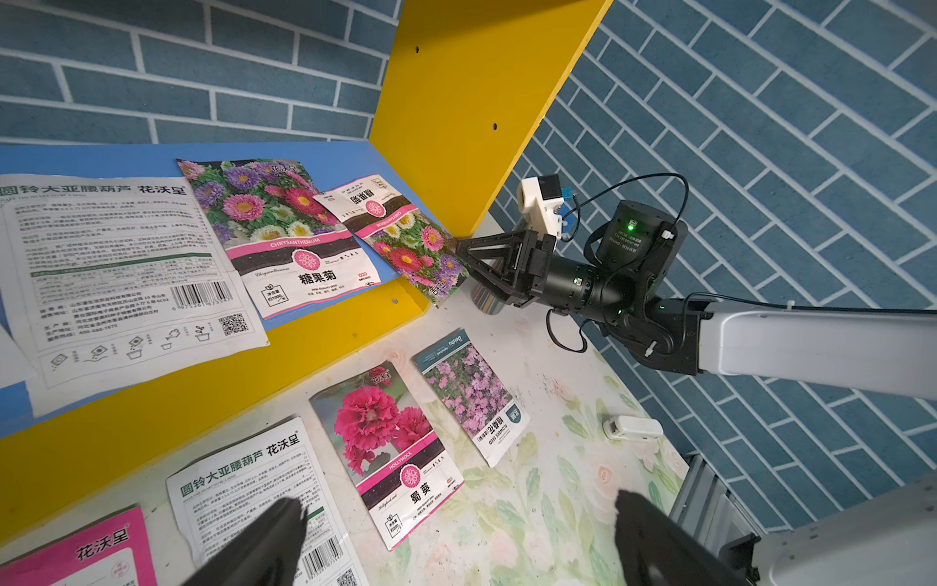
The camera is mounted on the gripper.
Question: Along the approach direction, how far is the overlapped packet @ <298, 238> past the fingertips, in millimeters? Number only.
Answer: 236

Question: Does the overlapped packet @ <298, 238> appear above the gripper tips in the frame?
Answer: yes

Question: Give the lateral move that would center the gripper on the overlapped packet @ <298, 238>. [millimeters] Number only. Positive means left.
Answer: 146

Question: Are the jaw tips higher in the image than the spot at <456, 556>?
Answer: yes

